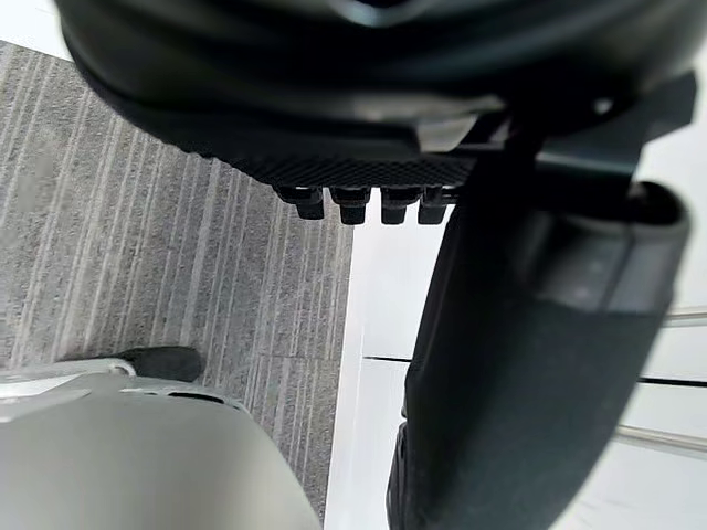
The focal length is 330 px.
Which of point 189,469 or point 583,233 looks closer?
point 583,233

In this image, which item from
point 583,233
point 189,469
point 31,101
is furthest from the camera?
point 31,101

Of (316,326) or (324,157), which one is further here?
(316,326)

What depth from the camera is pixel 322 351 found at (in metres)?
0.64

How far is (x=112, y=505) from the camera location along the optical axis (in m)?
0.10

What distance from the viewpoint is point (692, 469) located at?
6.69 inches

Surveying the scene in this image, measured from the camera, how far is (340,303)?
66.7 centimetres

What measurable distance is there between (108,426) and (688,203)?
30.7cm

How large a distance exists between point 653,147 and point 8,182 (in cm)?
75.0

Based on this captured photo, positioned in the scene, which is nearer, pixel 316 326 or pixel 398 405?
pixel 398 405

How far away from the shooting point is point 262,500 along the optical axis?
0.13 metres

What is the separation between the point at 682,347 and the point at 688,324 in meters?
0.01

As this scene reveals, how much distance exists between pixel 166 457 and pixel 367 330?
0.44 metres

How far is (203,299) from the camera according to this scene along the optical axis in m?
0.56

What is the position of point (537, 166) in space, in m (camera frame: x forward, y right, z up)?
(0.051, 0.025, 0.017)

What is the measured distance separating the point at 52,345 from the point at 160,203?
25.8cm

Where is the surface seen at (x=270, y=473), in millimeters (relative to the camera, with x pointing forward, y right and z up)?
(153, -46, -89)

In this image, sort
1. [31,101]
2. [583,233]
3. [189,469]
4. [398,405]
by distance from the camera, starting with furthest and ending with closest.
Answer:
1. [31,101]
2. [398,405]
3. [189,469]
4. [583,233]

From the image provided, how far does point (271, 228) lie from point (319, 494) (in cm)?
50.1

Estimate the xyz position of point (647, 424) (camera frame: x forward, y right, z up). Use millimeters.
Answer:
(190, 159, -83)

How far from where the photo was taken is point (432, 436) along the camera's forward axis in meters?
0.06

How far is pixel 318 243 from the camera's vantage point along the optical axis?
66.0 cm

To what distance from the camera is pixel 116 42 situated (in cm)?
4.5
